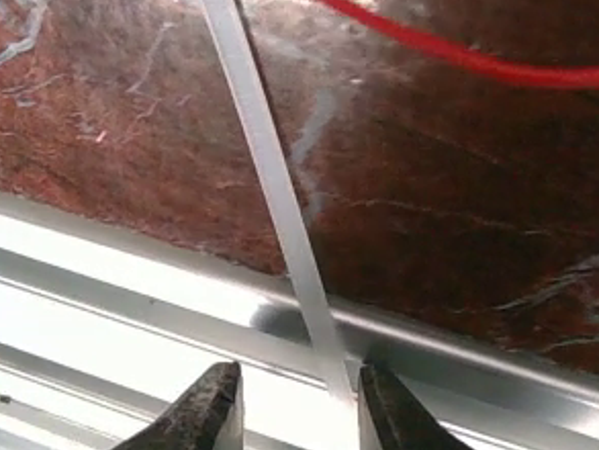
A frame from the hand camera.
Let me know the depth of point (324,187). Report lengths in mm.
129mm

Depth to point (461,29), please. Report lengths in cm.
10.8cm

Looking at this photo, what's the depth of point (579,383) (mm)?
133mm

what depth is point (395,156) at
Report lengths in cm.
12.2cm

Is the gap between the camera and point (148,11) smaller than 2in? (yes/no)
no

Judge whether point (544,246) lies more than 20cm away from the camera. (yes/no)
no

